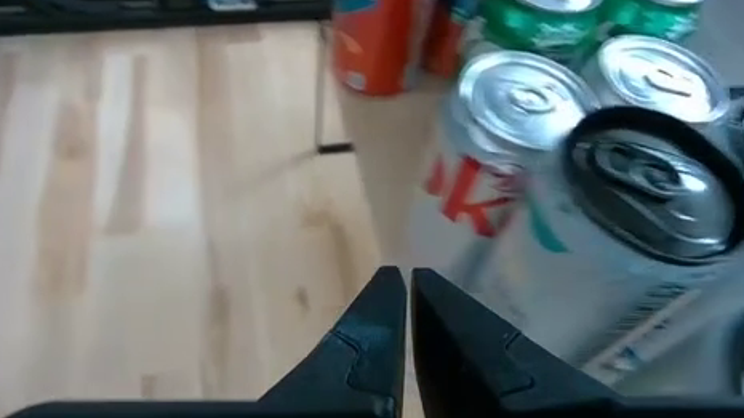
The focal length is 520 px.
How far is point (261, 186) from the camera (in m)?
0.495
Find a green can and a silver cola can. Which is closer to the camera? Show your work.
Green can: pixel (540, 7), depth ~ 24.2 cm
Silver cola can: pixel (519, 103), depth ~ 20.6 cm
Depths: 20.6 < 24.2
Closer to the camera: silver cola can
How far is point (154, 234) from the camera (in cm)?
45.3
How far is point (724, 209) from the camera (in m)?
0.138
